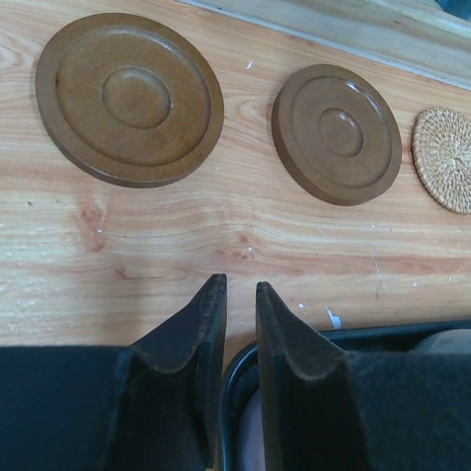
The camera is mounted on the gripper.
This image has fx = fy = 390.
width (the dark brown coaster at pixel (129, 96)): 0.107 m
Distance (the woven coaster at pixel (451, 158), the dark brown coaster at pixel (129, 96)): 0.271 m
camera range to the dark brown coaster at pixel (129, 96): 0.231 m
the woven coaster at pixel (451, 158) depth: 0.333 m
